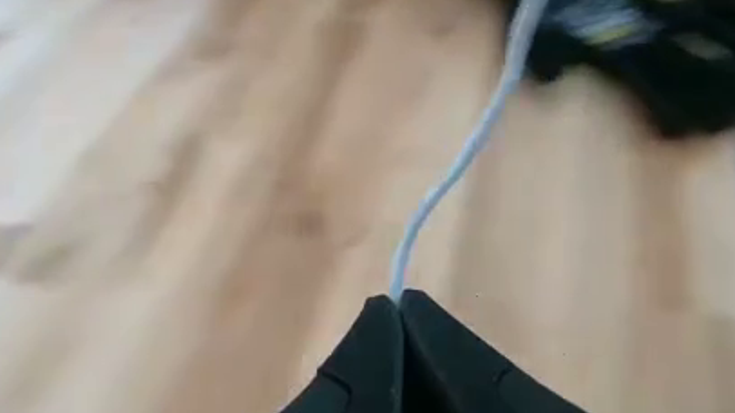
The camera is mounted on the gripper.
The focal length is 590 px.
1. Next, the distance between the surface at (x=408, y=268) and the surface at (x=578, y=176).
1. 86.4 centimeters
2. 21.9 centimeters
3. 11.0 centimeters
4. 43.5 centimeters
3
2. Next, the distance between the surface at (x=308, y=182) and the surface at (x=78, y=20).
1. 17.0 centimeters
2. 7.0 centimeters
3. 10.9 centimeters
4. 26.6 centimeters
4
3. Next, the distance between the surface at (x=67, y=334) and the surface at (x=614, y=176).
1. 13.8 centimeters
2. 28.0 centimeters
2
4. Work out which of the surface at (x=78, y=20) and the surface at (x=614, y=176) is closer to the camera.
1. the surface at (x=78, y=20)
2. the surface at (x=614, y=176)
2
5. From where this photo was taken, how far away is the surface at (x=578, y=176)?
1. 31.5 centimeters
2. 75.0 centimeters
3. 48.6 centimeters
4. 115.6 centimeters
1
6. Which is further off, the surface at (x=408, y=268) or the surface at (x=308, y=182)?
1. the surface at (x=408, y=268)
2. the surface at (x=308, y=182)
2
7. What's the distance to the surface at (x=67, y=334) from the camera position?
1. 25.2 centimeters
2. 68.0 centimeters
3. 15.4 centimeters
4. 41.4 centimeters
1
